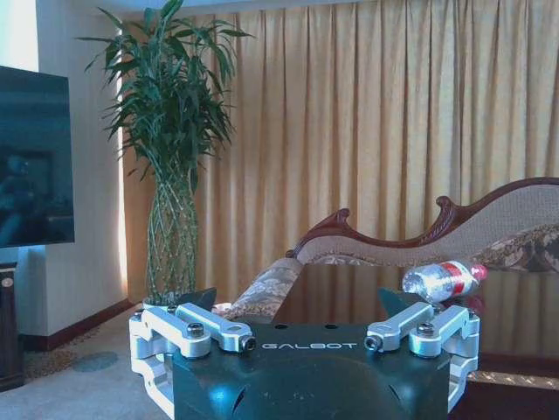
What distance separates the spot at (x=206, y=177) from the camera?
~2699 mm

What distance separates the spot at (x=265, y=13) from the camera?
~2562 mm

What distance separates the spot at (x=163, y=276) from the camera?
~2126 mm

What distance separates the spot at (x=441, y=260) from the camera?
~1771 mm

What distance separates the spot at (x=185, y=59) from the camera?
~2066 mm

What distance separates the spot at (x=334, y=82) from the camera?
~2521 mm

